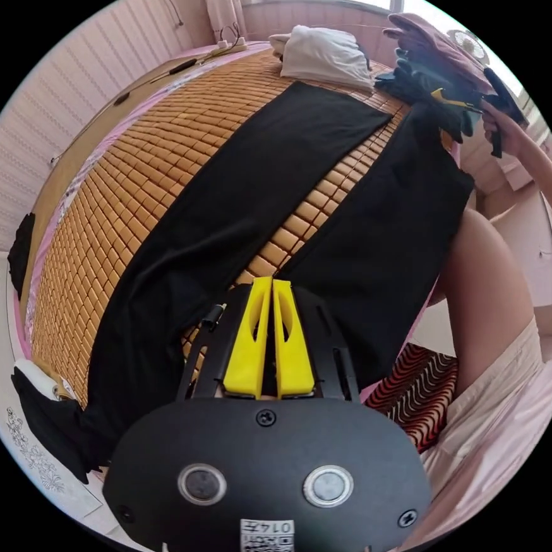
From where the picture was taken, the point at <172, 367> is about 0.191 metres away.
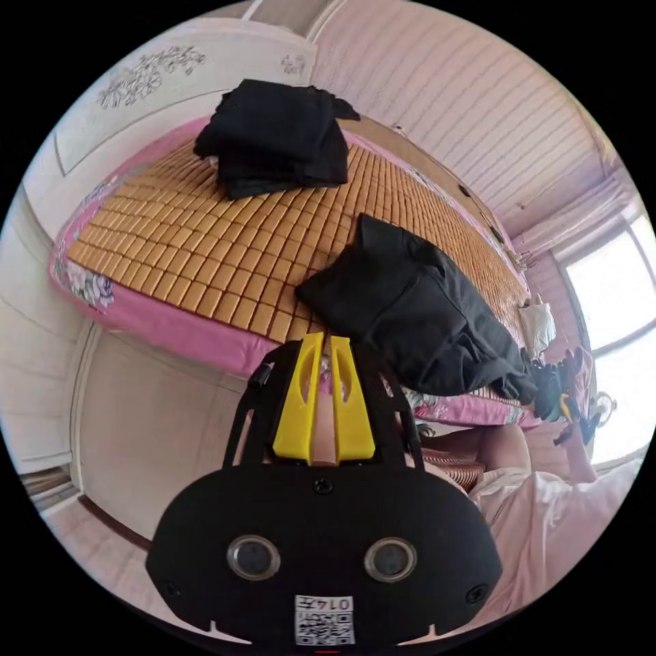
From where the picture was taken, the point at <327, 282> is about 0.256 metres away.
